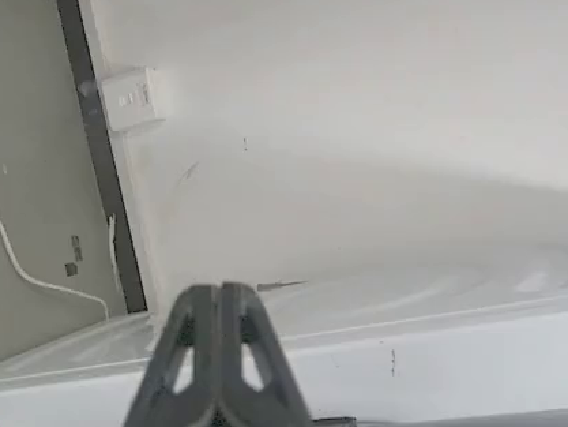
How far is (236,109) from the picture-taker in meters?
1.137

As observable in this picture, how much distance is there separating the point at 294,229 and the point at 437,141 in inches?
10.29

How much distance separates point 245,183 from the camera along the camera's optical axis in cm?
113.1

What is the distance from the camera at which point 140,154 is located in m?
1.181

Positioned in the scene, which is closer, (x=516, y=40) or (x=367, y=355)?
(x=367, y=355)

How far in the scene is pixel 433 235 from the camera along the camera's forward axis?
1.047 meters

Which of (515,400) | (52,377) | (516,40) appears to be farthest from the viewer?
(516,40)

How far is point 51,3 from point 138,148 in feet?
1.013

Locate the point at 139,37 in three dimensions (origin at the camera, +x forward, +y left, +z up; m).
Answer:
(1.187, 0.257, 0.310)

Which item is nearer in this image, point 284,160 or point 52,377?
point 52,377

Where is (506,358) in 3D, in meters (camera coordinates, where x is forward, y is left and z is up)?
(0.503, -0.164, -0.108)

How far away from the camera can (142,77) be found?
45.80 inches

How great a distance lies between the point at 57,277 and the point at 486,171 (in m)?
0.674

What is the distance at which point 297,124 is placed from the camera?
111.0cm

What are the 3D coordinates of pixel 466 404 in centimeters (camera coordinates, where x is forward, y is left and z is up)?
(50.7, -13.7, -14.5)

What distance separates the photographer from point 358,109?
1.082 metres

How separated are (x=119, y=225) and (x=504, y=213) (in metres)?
0.642

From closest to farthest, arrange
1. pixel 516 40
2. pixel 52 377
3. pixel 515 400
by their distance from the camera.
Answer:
pixel 515 400
pixel 52 377
pixel 516 40

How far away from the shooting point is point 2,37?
3.410ft

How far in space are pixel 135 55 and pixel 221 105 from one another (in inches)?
7.50

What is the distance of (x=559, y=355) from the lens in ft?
1.620

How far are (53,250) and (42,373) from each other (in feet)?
1.281
